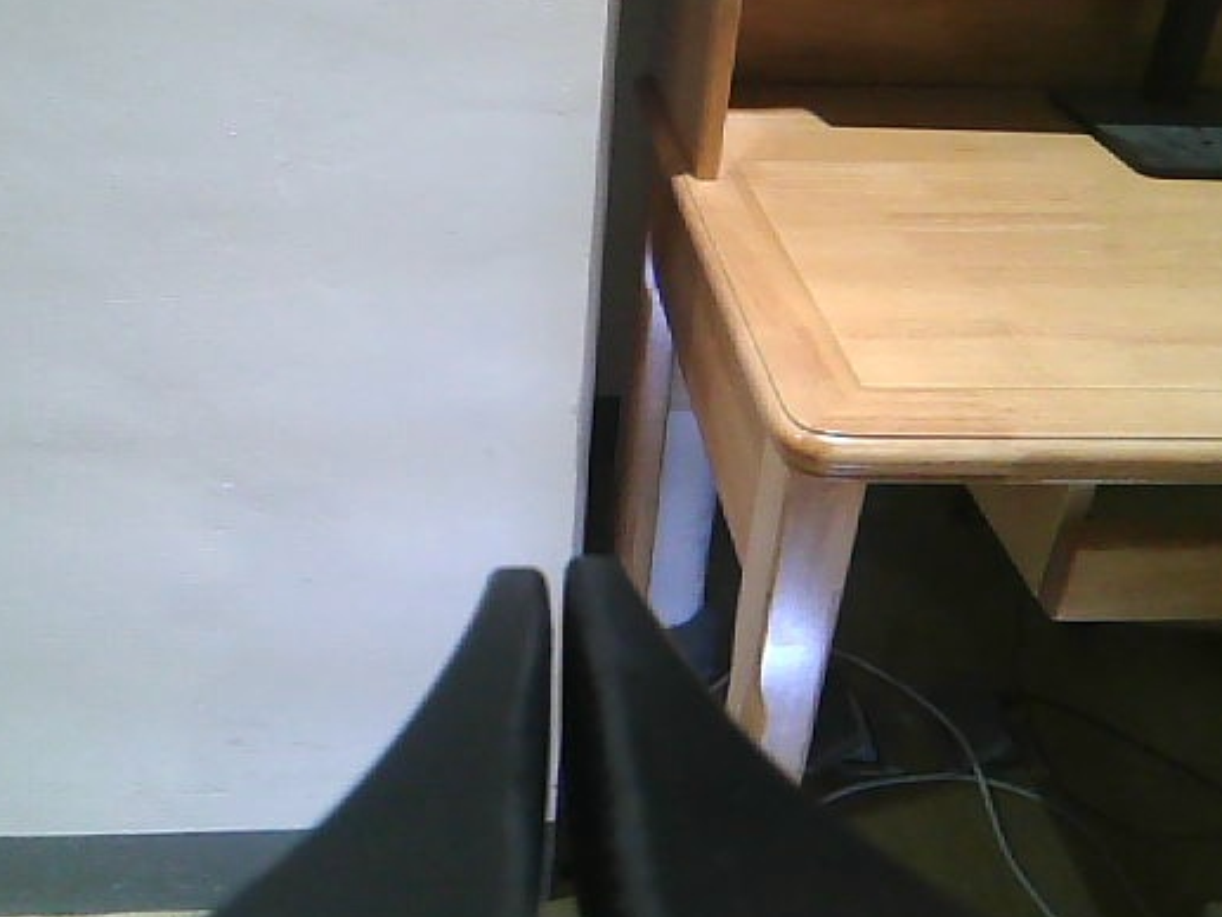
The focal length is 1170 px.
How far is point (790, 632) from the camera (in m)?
0.59
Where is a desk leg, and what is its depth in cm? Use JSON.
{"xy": [804, 518], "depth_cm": 55.2}
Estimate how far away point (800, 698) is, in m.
0.62
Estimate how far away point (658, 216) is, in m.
0.84
